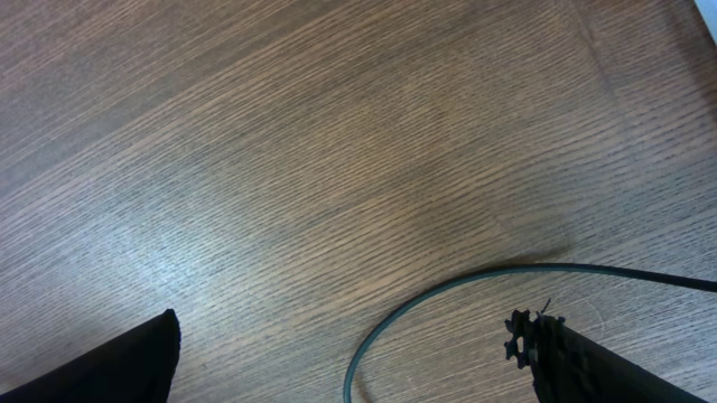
Euclidean distance pixel (x=234, y=258) to pixel (x=213, y=328) (cm) = 4.3
range to pixel (x=364, y=345) (cm) = 19.1
spatial distance pixel (x=148, y=307) to pixel (x=449, y=130) (cm) = 19.9
depth at pixel (x=697, y=269) (cm) = 17.8
camera-to-pixel (x=449, y=130) distance (cm) = 19.0
